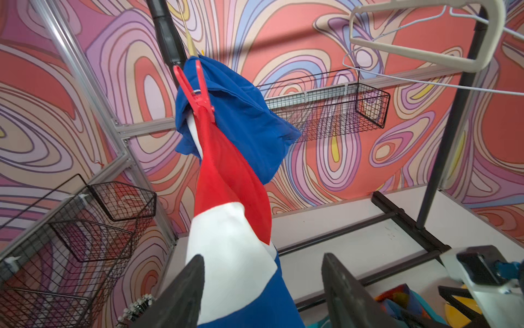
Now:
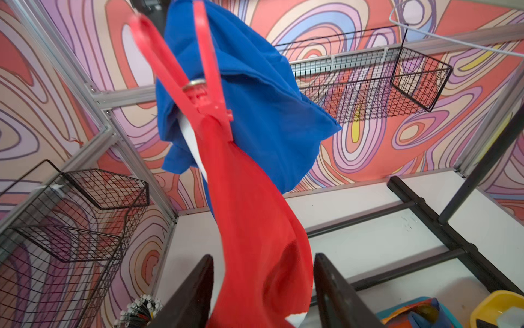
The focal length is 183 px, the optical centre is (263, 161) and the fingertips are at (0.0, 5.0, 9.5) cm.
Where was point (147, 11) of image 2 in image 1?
[172, 65]
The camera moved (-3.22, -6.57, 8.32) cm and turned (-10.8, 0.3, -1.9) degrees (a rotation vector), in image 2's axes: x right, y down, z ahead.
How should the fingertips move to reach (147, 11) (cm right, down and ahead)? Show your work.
In image 1: (172, 65)
Lens distortion: small
Corrected for the turn = (172, 65) rotated by (10.8, -0.3, 1.9) degrees = (163, 12)
Shift in x = 163 - 147 = 16 px
Pixels from centre = 163 - 263 = -100 px
Depth = (focal length * move right - pixels from centre * move ahead) / shift = (183 * (-3.22) - (-100) * 8.32) / 16 = (-589.26 - (-832)) / 16 = 242.74 / 16 = 15.2 cm
Right of the camera: about -9.6 cm
Down from the camera: about -11.6 cm
From the fingertips = (right, down, depth) - fingertips = (-9.6, -11.6, 15.2) - (0.0, 5.0, 9.5) = (-9.6, -16.6, 5.7) cm
If I closed now, would that point be between the fingertips? no
